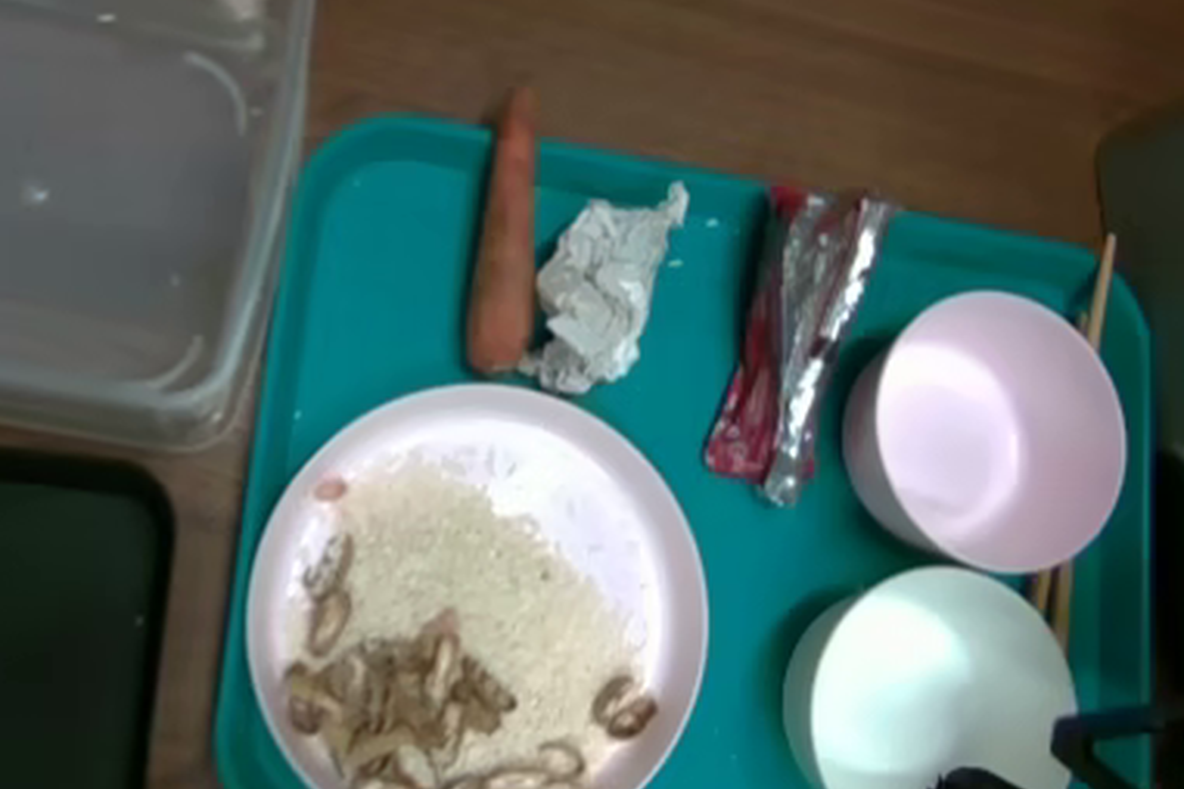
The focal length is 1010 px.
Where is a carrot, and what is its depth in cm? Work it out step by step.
Pixel: (508, 265)
Endpoints: (499, 371), (503, 107)
Size in pixels = sqrt((503 - 499)^2 + (371 - 107)^2) = 264 px
Actual size ≈ 11.2 cm
Distance from the camera = focal length * actual size / size in pixels = 1010 * 11.2 / 264 = 42.8 cm
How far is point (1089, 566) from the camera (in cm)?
47.5
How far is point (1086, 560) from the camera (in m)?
0.476
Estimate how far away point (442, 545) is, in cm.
41.0
